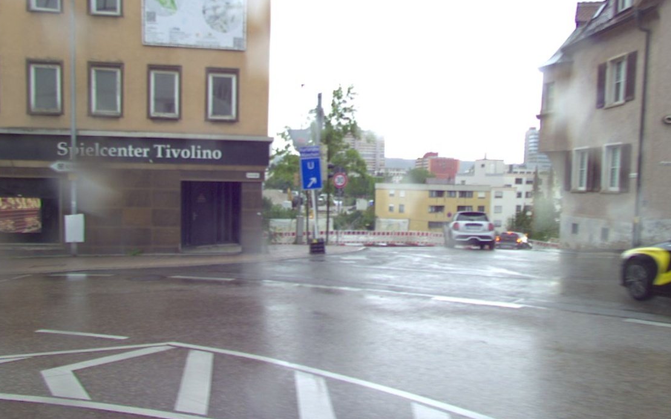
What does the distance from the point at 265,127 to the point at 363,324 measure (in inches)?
483

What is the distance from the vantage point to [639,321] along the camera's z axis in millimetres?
7984

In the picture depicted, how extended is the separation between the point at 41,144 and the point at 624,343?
55.2 ft

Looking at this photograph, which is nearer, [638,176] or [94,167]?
[94,167]

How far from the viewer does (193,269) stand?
14.3m

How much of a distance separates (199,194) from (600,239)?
50.4 ft

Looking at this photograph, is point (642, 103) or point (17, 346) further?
point (642, 103)

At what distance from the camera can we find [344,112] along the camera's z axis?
91.9 ft

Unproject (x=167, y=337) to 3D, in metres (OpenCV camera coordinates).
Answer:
(-5.27, 3.90, 18.67)

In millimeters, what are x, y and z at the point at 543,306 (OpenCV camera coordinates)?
(3143, 1436, 9153)

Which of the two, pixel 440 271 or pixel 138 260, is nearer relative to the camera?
pixel 440 271

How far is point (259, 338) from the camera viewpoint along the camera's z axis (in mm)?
19200

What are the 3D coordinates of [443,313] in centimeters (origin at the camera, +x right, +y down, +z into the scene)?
(156, 146, 869)

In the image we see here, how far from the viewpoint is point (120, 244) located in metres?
18.8

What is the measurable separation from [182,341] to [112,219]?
431 centimetres

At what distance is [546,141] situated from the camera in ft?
89.8

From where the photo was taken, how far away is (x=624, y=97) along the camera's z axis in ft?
72.5

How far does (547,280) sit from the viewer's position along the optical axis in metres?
12.3

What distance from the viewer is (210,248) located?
21202 mm

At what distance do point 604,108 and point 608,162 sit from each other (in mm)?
2029

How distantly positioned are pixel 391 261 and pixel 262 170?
560 cm

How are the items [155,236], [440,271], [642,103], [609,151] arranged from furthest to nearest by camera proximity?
[609,151] → [642,103] → [155,236] → [440,271]

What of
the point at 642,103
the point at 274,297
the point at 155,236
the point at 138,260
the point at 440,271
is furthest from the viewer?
the point at 642,103
